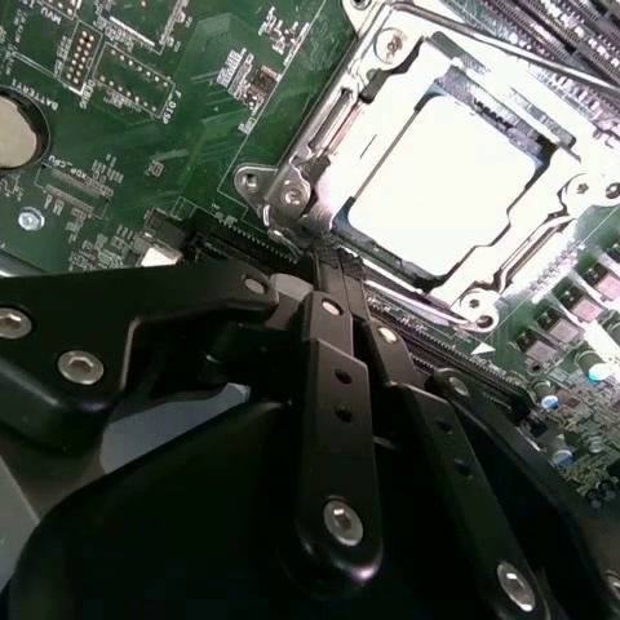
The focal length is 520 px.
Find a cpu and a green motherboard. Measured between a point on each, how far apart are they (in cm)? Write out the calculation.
Cpu: pixel (438, 181), depth ≈ 14.4 cm
Green motherboard: pixel (136, 116), depth ≈ 14.3 cm
Gap across the image ≈ 8.7 cm
Depth gap = 14.4 - 14.3 = 0.1 cm
Straight-line distance = √(gap across the image² + depth gap²) = √(8.7² + 0.1²) = 8.7 cm
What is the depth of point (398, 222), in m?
0.151
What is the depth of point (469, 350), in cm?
18.5
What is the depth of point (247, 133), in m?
0.145
